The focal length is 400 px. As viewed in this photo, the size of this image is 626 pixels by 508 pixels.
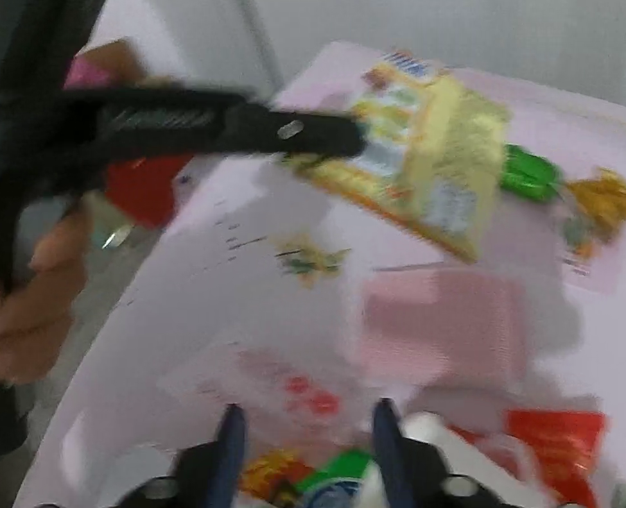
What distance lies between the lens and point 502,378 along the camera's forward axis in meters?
0.23

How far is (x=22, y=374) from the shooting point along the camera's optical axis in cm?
12.0

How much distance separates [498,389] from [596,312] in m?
0.10

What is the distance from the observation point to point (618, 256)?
26.5 centimetres

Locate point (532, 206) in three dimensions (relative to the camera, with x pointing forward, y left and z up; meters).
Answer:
(0.312, -0.193, 0.049)

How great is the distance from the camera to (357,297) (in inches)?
12.18

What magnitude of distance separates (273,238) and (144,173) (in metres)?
0.86

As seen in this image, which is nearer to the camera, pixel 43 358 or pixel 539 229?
pixel 43 358

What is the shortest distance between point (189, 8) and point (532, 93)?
2.924 feet

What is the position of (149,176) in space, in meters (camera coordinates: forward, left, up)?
(1.072, 0.471, 0.240)

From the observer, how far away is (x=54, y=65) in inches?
4.33

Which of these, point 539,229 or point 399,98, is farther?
point 539,229

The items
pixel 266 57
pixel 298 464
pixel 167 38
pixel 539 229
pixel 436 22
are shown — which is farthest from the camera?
pixel 266 57

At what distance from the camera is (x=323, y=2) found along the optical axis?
0.80 m

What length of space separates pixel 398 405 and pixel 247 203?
0.25 m

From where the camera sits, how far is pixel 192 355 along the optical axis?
0.32m

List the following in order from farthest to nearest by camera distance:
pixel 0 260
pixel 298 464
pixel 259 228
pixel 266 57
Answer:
pixel 266 57 → pixel 259 228 → pixel 298 464 → pixel 0 260

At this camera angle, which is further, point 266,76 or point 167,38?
point 266,76

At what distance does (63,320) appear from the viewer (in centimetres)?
14.0

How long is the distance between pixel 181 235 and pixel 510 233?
1.042ft

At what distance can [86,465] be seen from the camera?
284 millimetres

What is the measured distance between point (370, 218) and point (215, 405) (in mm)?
206

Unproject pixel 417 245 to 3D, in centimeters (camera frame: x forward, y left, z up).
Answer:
(32.0, -8.6, 0.8)
